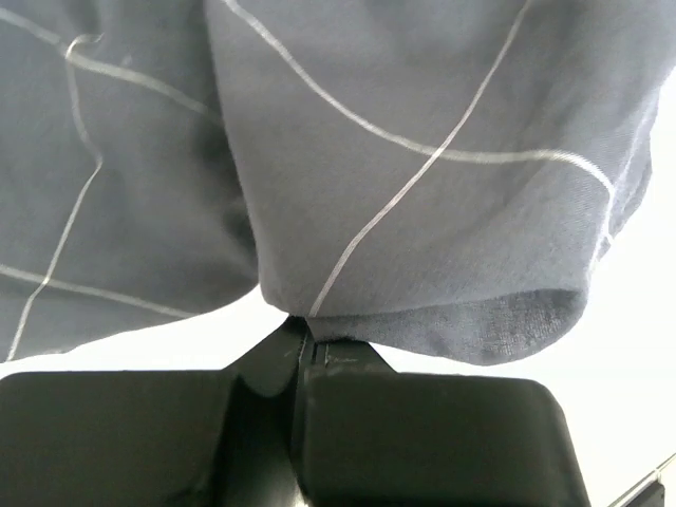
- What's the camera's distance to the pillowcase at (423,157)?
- 156 millimetres
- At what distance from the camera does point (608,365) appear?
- 438 millimetres
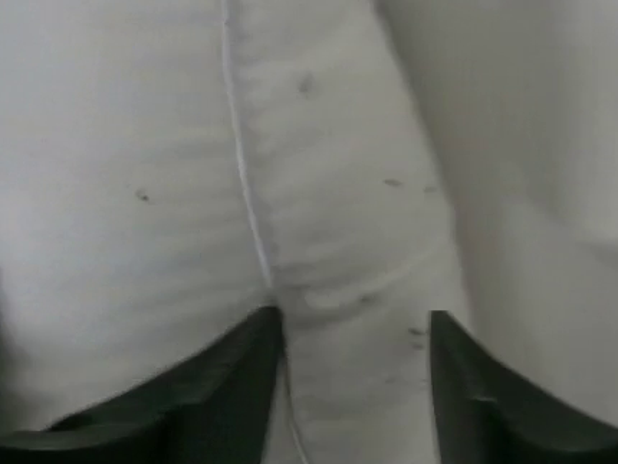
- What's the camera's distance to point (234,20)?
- 158 millimetres
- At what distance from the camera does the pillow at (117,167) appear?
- 168 millimetres
